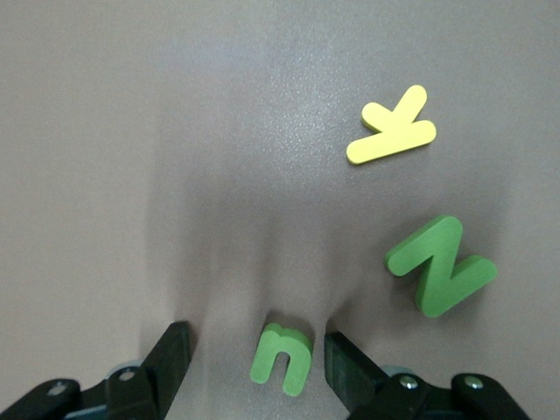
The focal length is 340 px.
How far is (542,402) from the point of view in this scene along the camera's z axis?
0.133 meters

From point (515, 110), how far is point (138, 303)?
0.575ft

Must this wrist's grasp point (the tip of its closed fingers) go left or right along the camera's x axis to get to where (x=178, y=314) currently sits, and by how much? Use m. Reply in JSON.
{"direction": "left", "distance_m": 0.035}

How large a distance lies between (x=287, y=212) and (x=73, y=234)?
0.327ft

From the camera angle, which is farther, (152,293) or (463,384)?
(152,293)

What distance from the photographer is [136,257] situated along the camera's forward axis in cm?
15.2

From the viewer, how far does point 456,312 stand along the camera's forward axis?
5.32 inches

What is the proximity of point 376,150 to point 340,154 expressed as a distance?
0.015m

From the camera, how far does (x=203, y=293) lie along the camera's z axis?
0.149m

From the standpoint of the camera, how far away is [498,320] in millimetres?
133

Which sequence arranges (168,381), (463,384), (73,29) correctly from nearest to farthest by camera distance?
1. (463,384)
2. (168,381)
3. (73,29)

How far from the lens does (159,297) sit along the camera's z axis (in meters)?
0.151

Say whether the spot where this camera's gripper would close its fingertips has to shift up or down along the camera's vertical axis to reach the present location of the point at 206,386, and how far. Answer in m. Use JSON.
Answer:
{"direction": "down", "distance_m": 0.019}

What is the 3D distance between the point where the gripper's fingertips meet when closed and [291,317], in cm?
2.9

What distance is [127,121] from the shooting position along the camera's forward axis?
0.485ft

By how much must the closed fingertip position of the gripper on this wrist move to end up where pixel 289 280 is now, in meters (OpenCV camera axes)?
(0.014, -0.031, -0.021)

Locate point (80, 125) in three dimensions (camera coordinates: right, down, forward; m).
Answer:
(-0.090, -0.039, 0.151)

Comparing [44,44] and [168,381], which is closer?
[168,381]

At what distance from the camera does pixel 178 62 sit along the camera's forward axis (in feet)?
0.469

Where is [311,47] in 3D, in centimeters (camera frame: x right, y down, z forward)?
(1.2, -6.6, 13.5)

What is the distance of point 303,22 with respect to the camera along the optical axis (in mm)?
135

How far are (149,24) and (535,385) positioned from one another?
217 mm

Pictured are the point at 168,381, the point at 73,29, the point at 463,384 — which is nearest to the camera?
the point at 463,384

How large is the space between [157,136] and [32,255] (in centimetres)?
8.4

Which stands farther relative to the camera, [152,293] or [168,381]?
[152,293]

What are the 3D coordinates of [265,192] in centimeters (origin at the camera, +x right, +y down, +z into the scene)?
(-0.7, -0.8, 14.2)

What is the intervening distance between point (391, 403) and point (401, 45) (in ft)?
0.415
